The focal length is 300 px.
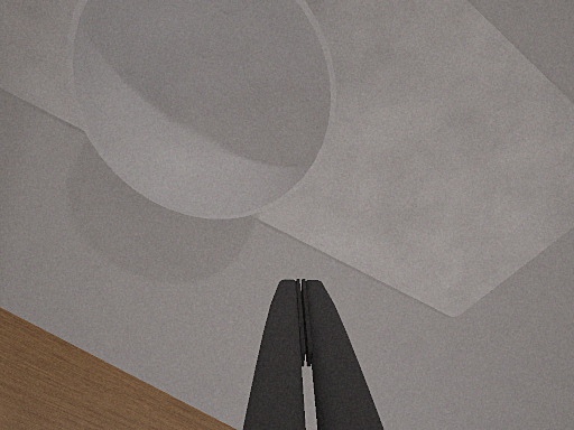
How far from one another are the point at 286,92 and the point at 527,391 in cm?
50.6

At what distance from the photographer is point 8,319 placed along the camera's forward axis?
1354 millimetres

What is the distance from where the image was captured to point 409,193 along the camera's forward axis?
244 millimetres

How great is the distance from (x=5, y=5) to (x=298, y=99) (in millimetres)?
182

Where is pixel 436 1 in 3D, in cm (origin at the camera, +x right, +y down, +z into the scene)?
(9.1, -13.0, 17.9)

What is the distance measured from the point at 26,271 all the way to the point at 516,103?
435 mm

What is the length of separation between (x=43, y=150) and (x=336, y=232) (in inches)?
9.41

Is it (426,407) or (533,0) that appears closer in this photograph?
(533,0)

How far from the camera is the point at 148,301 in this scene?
301 millimetres

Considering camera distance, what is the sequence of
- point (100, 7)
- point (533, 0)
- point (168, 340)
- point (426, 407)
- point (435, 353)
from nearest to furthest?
point (100, 7) → point (533, 0) → point (168, 340) → point (435, 353) → point (426, 407)

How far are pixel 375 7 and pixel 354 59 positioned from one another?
3.0 centimetres

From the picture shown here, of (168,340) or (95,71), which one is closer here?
(95,71)

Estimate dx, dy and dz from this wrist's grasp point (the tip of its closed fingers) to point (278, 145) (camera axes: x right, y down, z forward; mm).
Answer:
(-11, -77, 90)

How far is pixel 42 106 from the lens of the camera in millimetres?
204

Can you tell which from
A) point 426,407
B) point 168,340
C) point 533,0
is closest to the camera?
point 533,0

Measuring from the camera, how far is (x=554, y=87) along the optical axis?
20.6 centimetres

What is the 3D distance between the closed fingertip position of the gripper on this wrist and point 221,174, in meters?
0.12

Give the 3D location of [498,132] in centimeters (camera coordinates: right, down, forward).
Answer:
(15.8, -6.2, 22.1)

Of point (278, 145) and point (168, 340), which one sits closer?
point (278, 145)

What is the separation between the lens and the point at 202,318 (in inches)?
12.43

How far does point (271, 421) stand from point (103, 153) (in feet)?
0.56

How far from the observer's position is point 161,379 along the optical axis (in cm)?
36.8

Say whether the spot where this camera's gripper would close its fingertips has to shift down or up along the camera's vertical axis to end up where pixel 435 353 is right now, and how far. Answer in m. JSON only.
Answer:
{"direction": "down", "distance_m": 0.139}

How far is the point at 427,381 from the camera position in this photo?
0.39 m

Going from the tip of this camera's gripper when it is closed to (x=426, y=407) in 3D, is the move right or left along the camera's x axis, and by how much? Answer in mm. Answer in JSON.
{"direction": "right", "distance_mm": 192}

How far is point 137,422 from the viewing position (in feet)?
6.02

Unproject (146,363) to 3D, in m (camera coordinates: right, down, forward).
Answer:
(-0.168, 0.177, 0.352)
